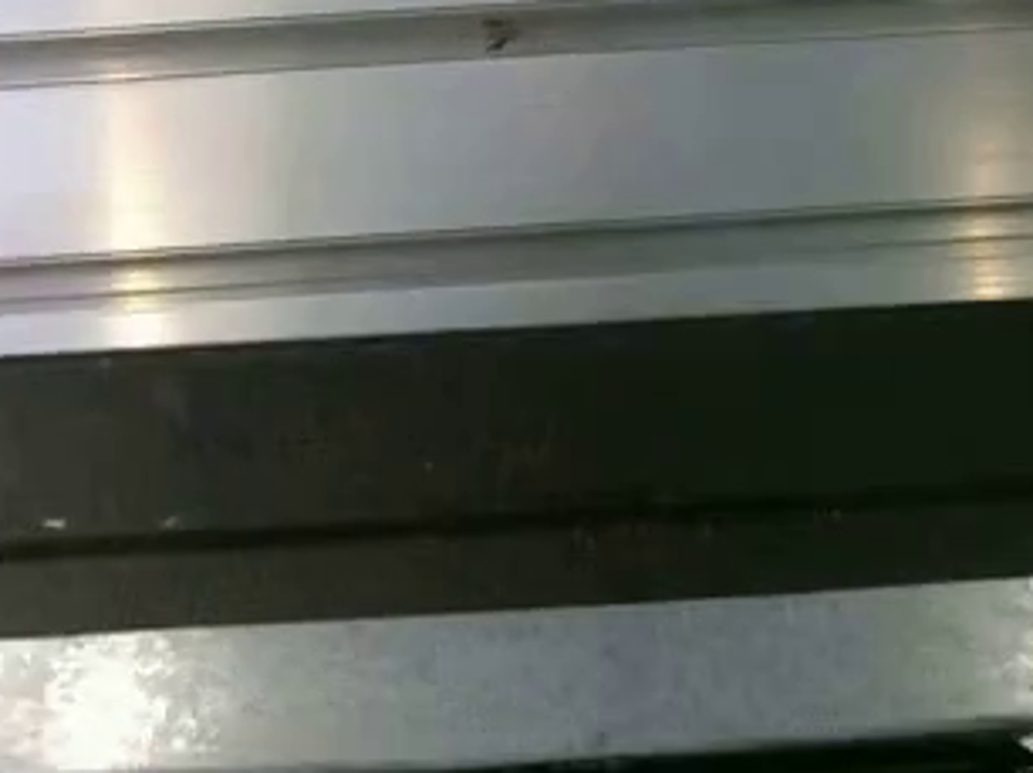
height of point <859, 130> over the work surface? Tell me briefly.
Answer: Point <859, 130> is 0 mm above the work surface.
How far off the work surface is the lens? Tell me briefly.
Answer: The lens's height over the work surface is 234 mm.
